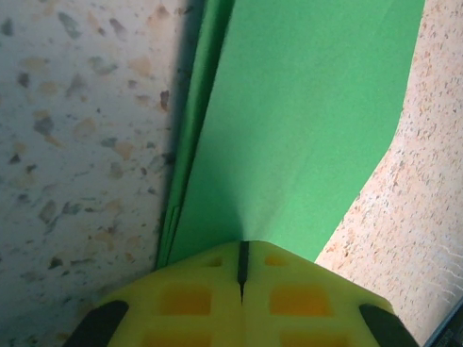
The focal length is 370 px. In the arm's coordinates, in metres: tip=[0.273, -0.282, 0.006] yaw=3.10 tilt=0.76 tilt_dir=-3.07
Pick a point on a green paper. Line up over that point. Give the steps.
Green paper: at (312, 90)
Going straight down, the gripper lands at: (236, 258)
Gap right in the picture ≈ 0.021 m
Gap up in the picture ≈ 0.042 m
Picture right, in the arm's axes = (cos(yaw), sin(yaw)) = (cos(3.10), sin(3.10)) = (-0.999, 0.042)
Picture up, in the arm's axes = (-sin(yaw), cos(yaw)) = (-0.042, -0.999)
Move = gap right × picture right + gap up × picture up = 0.021 × (-0.999, 0.042) + 0.042 × (-0.042, -0.999) = (-0.023, -0.041) m
New position = tip + move = (0.273, -0.282) + (-0.023, -0.041) = (0.250, -0.323) m
Distance to move = √((-0.023)² + (-0.041)²) = 0.047 m
Lined up before moving (within 0.02 m)? 0.047 ≥ 0.02, so no
